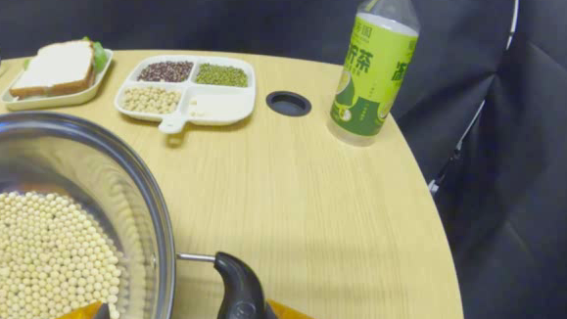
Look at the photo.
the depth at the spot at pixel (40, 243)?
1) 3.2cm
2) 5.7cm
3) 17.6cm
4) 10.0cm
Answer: 3
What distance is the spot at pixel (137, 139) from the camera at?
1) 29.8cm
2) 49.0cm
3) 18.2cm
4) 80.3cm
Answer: 1
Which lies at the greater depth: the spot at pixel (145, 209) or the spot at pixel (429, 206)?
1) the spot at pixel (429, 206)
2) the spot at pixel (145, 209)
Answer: 1
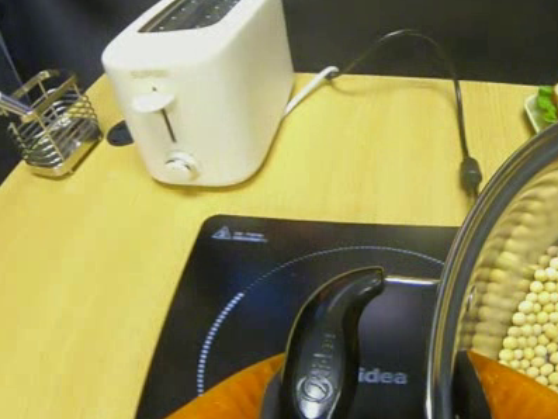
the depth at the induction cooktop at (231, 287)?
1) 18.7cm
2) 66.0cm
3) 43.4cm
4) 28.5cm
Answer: 4
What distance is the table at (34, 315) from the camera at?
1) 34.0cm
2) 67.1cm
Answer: 1
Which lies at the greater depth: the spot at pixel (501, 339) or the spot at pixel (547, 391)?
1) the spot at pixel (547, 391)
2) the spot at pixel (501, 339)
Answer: 2
